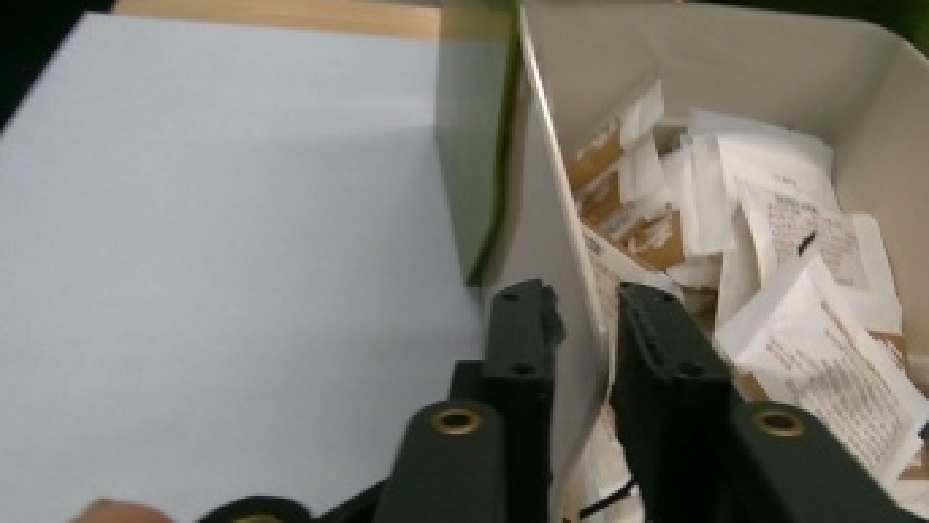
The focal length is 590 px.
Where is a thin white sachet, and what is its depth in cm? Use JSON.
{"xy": [794, 342], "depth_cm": 15.2}
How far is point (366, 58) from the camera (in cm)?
34.7
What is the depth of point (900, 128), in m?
0.19
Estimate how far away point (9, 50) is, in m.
1.10
